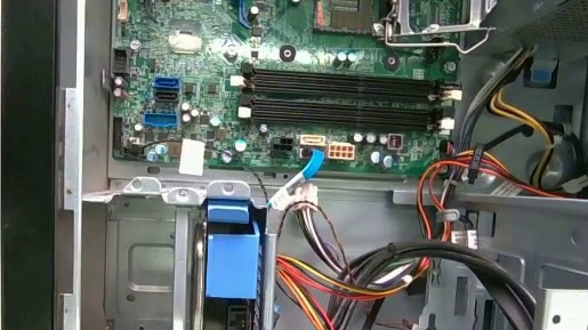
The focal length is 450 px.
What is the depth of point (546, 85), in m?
0.34
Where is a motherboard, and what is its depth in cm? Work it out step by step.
Pixel: (251, 54)
Edge pixels: (113, 51), (457, 58)
Size in the image = sqrt((457 - 113)**2 + (58 - 51)**2) = 344 px
Physical size ~ 24.4 cm
Distance = focal length * physical size / size in the image = 450 * 24.4 / 344 = 31.9 cm
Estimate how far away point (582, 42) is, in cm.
30.4
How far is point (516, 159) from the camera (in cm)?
34.6
